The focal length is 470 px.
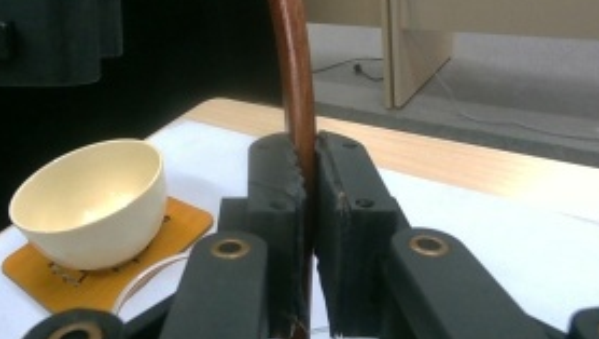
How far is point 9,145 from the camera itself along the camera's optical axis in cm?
82.0

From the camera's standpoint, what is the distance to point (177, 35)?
1.243m

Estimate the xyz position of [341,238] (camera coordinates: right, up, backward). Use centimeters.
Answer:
(0.6, -1.1, -7.5)

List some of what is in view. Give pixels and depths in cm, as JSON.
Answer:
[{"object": "brown wooden spoon", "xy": [291, 44], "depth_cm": 8.4}, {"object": "coaster", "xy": [117, 275], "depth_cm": 36.0}]

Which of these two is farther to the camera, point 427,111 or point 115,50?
point 427,111

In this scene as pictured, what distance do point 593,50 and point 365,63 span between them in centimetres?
97.8

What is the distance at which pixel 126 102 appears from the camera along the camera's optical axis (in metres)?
1.109

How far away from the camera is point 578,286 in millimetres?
308

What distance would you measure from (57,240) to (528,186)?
0.380 meters

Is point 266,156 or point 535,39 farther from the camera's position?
point 535,39

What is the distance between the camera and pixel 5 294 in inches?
14.23

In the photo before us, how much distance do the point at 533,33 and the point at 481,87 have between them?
499 mm

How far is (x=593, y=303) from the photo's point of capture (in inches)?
11.70

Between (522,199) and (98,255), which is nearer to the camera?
(98,255)

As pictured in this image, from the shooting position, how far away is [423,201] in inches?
15.41

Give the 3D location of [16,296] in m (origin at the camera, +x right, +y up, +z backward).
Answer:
(-0.225, -0.101, -0.358)

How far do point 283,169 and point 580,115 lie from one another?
6.271 ft

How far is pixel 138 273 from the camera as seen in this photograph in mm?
359
